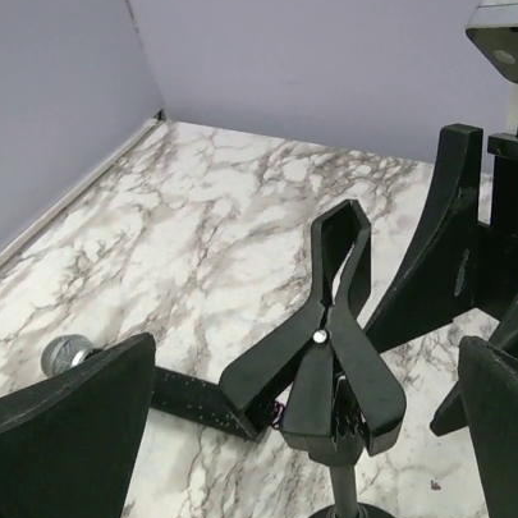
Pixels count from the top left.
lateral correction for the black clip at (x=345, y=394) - Right
